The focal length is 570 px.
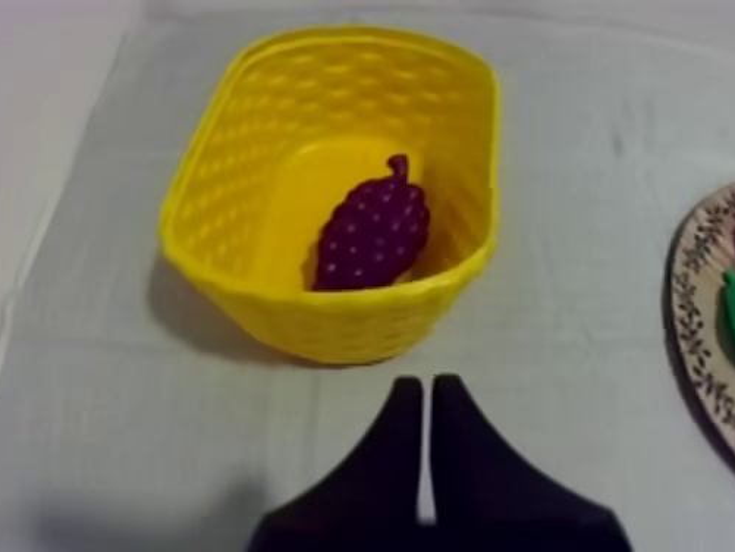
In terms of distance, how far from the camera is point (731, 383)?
34.5cm

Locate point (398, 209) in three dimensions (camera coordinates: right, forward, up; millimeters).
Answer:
(21, 386, 45)

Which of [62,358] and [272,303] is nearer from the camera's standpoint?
[272,303]

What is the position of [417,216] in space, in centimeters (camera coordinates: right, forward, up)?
(3.4, 39.1, 4.1)

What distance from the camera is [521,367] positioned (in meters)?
0.37

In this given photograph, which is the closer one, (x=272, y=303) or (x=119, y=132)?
(x=272, y=303)

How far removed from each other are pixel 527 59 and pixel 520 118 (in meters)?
0.10

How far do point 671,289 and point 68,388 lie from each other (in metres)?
0.46

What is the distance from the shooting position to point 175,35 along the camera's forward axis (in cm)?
59.3

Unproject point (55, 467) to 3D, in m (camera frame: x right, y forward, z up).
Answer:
(-0.229, 0.350, -0.137)

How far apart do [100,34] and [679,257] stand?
610mm

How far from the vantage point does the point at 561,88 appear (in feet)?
1.70

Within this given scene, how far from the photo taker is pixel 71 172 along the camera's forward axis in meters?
0.49

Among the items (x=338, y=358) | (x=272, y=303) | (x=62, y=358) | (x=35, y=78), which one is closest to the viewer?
(x=272, y=303)

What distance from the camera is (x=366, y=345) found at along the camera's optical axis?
1.107 feet

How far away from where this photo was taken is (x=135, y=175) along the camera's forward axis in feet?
1.59

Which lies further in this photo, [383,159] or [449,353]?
[383,159]

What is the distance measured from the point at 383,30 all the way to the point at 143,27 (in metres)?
0.37

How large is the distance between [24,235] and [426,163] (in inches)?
14.42

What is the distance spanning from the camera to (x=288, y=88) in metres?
0.43

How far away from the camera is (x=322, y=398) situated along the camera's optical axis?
37.1 centimetres

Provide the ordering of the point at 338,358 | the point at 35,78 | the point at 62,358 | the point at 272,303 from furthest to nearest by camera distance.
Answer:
1. the point at 35,78
2. the point at 62,358
3. the point at 338,358
4. the point at 272,303

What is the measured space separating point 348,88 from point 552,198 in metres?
0.19
